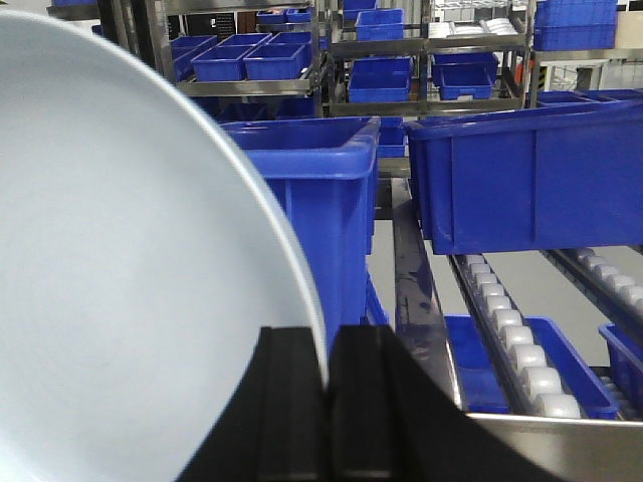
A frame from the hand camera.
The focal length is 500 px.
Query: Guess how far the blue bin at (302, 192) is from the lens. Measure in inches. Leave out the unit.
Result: 11.8
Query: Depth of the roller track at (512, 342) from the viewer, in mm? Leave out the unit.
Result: 468
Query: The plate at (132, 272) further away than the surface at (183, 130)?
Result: Yes
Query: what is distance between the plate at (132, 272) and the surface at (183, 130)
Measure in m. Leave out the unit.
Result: 0.055
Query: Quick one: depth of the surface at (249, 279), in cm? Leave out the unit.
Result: 14.7
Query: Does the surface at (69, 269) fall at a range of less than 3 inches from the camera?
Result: No
